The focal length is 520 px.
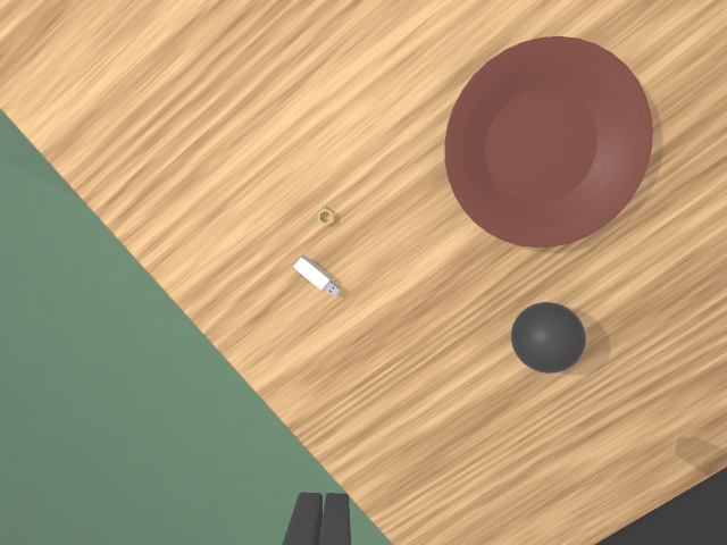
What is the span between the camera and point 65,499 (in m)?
1.484

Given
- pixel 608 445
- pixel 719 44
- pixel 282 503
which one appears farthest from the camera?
pixel 282 503

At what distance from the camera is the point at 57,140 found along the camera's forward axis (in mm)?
420

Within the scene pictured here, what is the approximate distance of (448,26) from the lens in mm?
390

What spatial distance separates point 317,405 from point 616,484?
28.4 cm

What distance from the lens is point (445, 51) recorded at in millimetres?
394

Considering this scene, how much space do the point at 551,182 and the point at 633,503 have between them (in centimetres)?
31.2

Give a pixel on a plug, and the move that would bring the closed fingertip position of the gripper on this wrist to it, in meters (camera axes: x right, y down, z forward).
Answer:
[316, 275], offset (-0.028, -0.065, 0.281)

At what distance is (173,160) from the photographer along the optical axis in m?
0.420

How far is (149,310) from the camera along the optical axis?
133.8cm

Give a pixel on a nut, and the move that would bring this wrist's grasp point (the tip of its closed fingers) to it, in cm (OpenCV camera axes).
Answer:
[319,216], offset (-2.4, -11.3, 27.5)

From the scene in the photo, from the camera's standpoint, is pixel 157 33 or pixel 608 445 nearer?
pixel 157 33

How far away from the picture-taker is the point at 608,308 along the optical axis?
437 millimetres

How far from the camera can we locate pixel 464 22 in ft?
1.275

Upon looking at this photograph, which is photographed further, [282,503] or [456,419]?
[282,503]

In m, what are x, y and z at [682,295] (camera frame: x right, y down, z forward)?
(0.266, 0.019, 0.433)

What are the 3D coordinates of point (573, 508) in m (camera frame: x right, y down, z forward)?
(0.196, 0.220, 0.484)

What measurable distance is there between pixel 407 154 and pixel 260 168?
11.9 cm

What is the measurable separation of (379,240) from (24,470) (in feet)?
5.048

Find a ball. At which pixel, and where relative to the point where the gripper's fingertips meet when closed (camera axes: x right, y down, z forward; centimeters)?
(548, 337), offset (15.0, -1.8, 24.4)

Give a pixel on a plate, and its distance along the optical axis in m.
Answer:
(548, 142), 0.403 m
